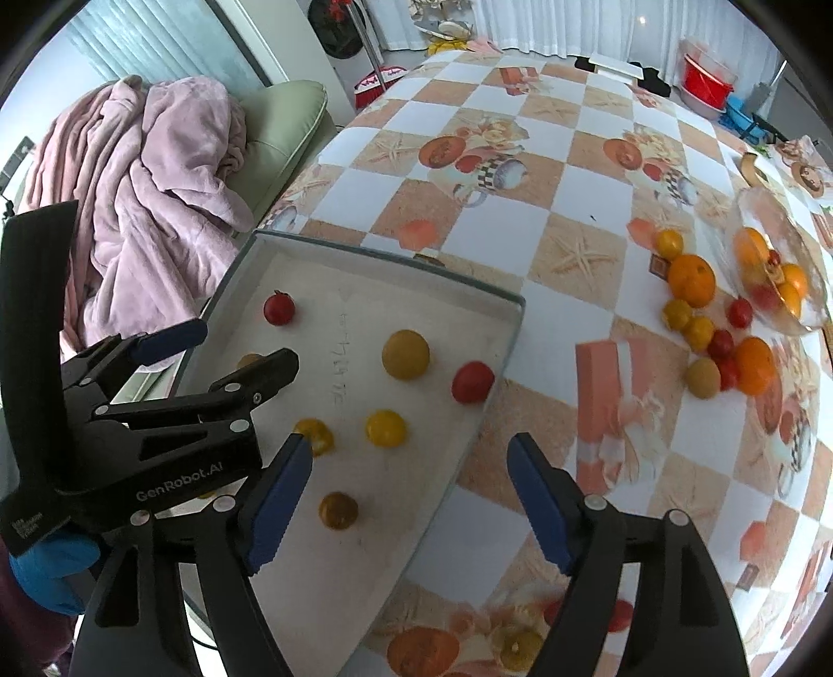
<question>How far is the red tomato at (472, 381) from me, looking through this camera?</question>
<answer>15.9 centimeters.</answer>
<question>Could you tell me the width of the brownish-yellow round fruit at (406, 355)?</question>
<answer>2.6 centimeters.</answer>
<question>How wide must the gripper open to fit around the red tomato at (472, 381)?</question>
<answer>1.9 centimeters.</answer>
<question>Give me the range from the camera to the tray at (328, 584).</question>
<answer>15.9 centimeters.</answer>
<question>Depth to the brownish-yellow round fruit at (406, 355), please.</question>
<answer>16.9 centimeters.</answer>
